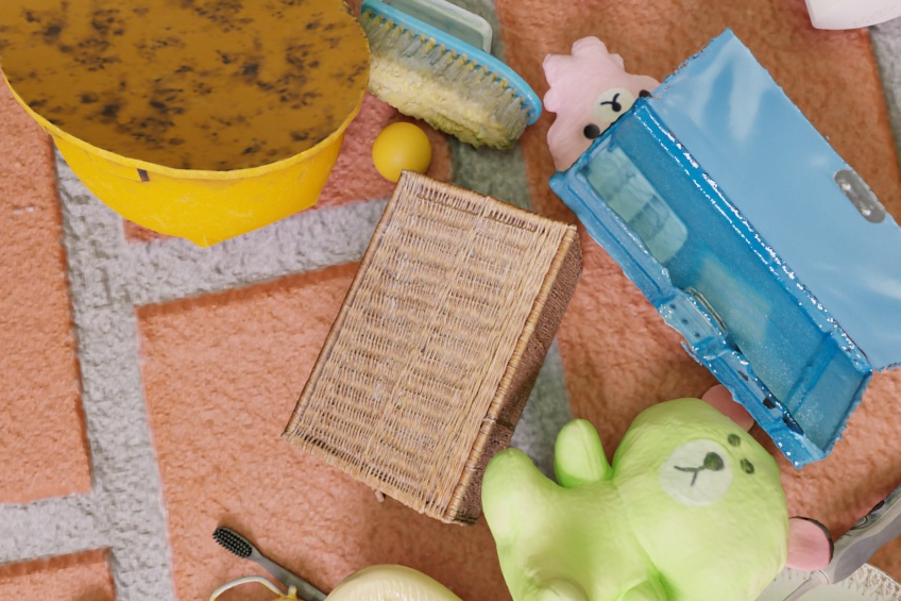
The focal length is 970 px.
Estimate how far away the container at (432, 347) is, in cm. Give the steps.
Edge pixels: (499, 201), (375, 492)
Actual size ≈ 19.6 cm
Size in pixels = √((499 − 375)² + (492 − 201)²) = 316 px
Depth = focal length × actual size ÷ size in pixels = 970 × 19.6 ÷ 316 = 60.2 cm
